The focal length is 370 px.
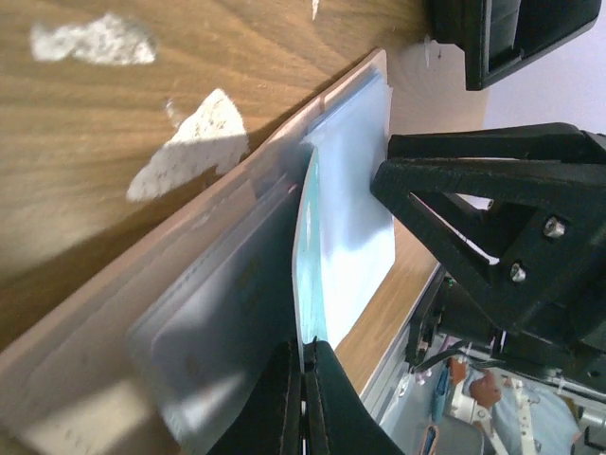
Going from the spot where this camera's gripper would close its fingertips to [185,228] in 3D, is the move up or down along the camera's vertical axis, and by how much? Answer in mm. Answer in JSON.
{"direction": "up", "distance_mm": 35}

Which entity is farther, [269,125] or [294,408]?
[269,125]

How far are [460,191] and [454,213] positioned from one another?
0.049 metres

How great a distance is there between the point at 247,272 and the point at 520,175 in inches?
3.61

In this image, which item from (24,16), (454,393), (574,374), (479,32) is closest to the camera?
(24,16)

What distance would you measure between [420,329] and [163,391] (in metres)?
0.313

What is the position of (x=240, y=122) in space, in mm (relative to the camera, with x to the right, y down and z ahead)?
(-14, -25, 87)

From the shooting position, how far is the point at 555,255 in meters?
0.122

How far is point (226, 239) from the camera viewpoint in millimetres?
86

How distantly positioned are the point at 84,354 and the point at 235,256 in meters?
0.037

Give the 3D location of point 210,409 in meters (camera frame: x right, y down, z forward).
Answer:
(-0.022, 0.044, 0.091)

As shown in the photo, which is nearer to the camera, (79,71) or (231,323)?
(79,71)

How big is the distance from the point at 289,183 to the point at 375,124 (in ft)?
0.204

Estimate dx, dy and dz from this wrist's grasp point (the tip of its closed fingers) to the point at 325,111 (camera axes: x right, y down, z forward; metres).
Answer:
(0.007, -0.072, 0.022)

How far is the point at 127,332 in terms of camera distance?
0.221 feet

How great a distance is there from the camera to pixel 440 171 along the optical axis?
5.16 inches

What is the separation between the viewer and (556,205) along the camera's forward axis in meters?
0.115

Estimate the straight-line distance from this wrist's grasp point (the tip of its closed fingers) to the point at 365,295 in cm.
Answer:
8.1

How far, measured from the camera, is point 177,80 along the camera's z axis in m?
0.069

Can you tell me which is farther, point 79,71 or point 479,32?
point 479,32

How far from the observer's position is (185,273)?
7.7 cm

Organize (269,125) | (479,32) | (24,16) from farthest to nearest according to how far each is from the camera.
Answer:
(479,32)
(269,125)
(24,16)

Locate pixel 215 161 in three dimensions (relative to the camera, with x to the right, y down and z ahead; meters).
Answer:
(-0.019, -0.015, 0.082)

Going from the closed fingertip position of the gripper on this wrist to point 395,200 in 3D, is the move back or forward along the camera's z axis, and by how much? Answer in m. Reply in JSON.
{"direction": "forward", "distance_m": 0.051}

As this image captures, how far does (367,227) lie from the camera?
159 millimetres

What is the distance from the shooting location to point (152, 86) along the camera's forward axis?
6.5cm
